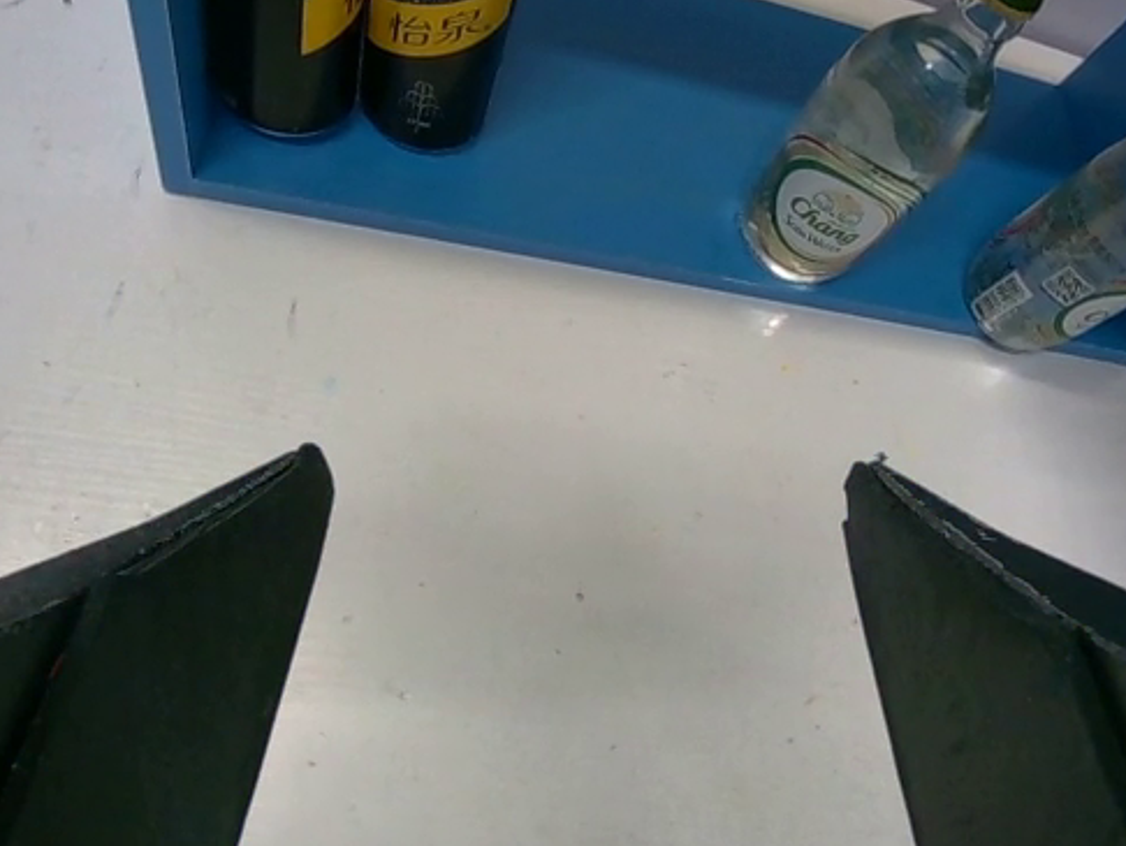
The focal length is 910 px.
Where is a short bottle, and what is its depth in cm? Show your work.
Position in the image: (897, 110)
Edge pixels: (837, 63), (954, 168)
Apparent span = sqrt((954 - 837)^2 + (168 - 63)^2) = 157 px
Real span ≈ 6.3 cm
Depth = focal length * real span / apparent span = 910 * 6.3 / 157 = 36.5 cm
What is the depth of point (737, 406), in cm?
41.6
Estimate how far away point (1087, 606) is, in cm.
8.7
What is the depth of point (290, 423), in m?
0.347
